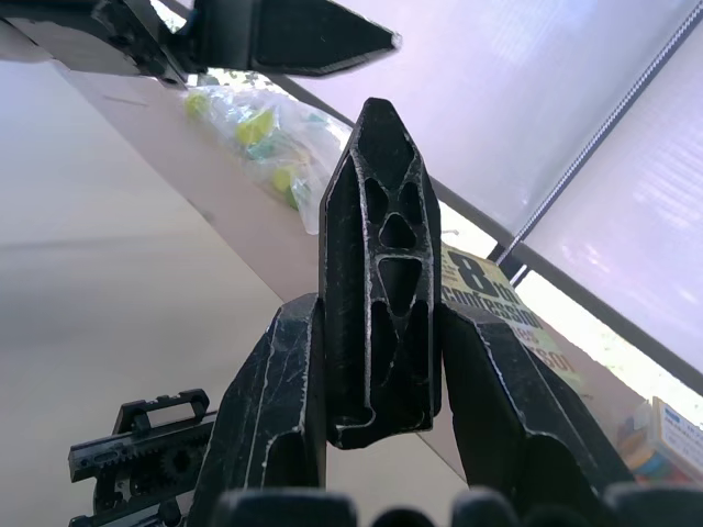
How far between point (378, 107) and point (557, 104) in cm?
80.4

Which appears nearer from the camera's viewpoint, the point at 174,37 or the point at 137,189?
the point at 174,37

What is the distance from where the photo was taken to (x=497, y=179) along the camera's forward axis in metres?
0.836

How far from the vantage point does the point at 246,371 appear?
0.069m

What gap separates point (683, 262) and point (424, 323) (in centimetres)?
80.7

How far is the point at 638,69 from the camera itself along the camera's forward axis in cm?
70.2

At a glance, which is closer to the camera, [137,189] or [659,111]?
[137,189]

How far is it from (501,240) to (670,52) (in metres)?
0.396

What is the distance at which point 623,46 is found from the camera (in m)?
0.706

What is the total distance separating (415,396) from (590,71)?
2.770 feet

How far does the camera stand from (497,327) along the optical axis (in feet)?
0.255

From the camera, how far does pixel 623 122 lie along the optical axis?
0.724 metres

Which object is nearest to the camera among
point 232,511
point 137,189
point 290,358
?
point 232,511

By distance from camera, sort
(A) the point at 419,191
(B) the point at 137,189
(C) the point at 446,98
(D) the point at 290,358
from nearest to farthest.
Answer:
(D) the point at 290,358 < (A) the point at 419,191 < (B) the point at 137,189 < (C) the point at 446,98

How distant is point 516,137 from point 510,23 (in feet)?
0.679

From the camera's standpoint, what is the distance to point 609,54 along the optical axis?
719mm

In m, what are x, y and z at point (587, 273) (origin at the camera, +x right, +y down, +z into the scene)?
(0.421, 0.019, 0.769)

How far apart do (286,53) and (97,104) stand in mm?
493

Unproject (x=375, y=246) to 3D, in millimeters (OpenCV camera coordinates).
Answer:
(5, -3, 89)

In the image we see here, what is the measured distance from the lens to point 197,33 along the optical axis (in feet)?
0.496

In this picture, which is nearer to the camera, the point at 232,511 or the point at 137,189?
the point at 232,511

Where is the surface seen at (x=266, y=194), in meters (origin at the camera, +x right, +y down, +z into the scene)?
(-0.108, -0.086, 0.545)

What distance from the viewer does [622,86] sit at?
71.8 cm
